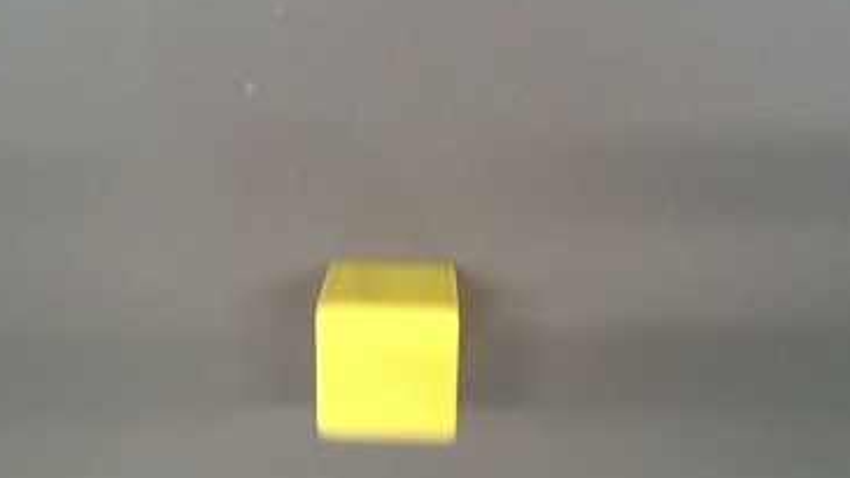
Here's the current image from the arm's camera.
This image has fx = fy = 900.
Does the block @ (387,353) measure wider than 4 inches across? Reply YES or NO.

NO

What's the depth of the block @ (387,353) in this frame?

About 31.0 centimeters

